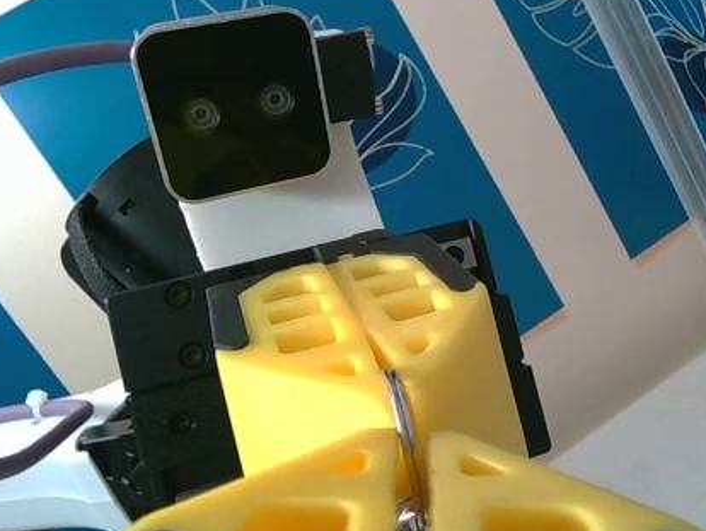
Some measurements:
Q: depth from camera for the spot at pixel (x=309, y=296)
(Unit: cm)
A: 13.4 cm
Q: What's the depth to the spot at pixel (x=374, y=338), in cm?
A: 11.3 cm
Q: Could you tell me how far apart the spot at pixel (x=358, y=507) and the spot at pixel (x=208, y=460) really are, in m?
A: 0.108 m
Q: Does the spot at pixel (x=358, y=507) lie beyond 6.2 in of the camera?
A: No
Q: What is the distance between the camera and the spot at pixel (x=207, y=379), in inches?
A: 6.7 in
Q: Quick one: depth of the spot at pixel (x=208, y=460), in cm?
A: 17.1 cm
